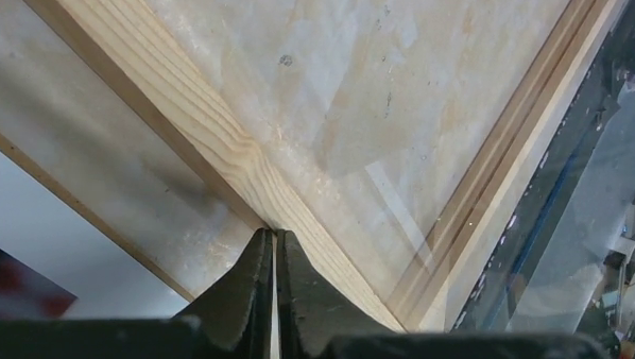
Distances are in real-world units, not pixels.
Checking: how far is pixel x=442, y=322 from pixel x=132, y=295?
The segment joining pixel x=442, y=322 and pixel x=132, y=295 has a length of 255 mm.
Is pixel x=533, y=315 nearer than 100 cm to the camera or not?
yep
